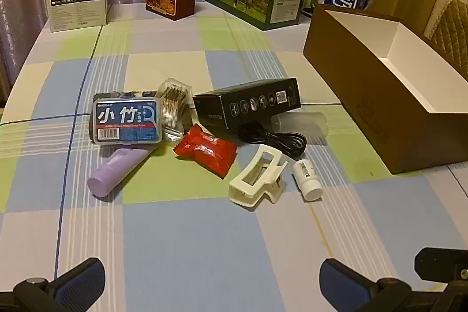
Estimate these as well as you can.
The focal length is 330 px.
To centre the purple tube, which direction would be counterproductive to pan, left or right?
Right

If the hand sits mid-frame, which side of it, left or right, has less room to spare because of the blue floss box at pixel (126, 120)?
Left

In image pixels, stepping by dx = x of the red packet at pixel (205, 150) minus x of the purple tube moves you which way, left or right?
Right

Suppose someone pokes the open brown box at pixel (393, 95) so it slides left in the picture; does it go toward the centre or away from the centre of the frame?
Toward the centre

